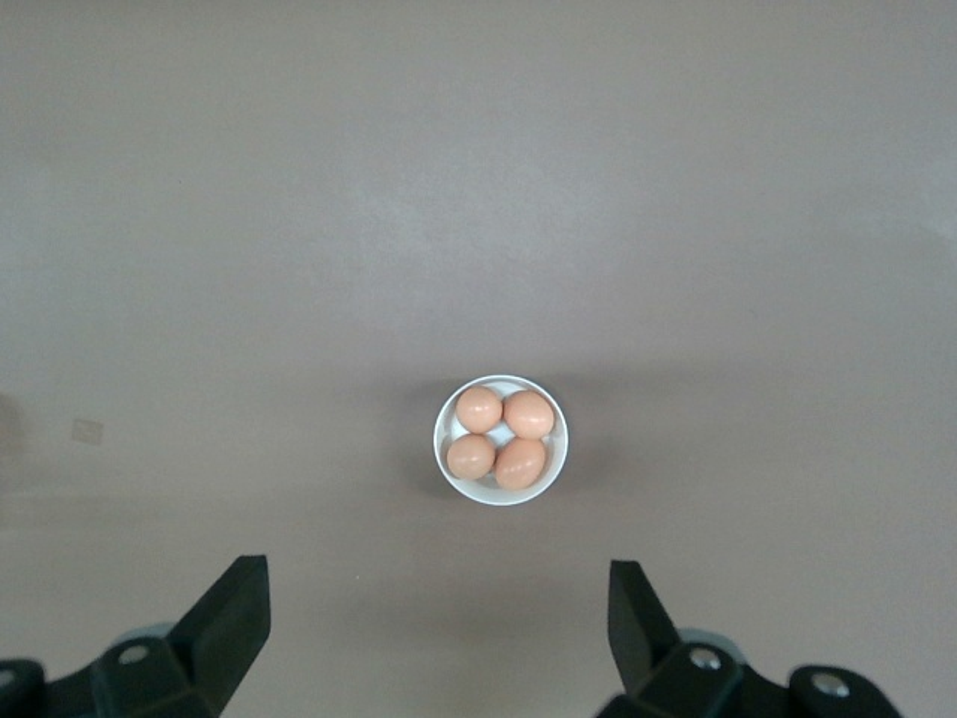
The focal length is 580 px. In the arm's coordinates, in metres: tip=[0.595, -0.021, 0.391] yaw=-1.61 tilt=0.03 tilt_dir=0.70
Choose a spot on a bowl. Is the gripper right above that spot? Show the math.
Bowl: at (501, 440)
Where the gripper would land: (474, 391)
Offset right in the picture: about 0.024 m
Offset up in the picture: about -0.050 m
Picture right, in the arm's axes = (cos(yaw), sin(yaw)) = (cos(-1.61), sin(-1.61)) = (-0.039, -0.999)
Picture up, in the arm's axes = (-sin(yaw), cos(yaw)) = (0.999, -0.039)
Move = offset right * picture right + offset up * picture up = 0.024 * (-0.039, -0.999) + (-0.050) * (0.999, -0.039) = (-0.051, -0.022) m
Goal = tip + move = (0.595, -0.021) + (-0.051, -0.022) = (0.544, -0.043) m
Distance to move = sqrt((-0.051)^2 + (-0.022)^2) = 0.056 m
Lined up (within 0.02 m)? 0.056 >= 0.02, so no
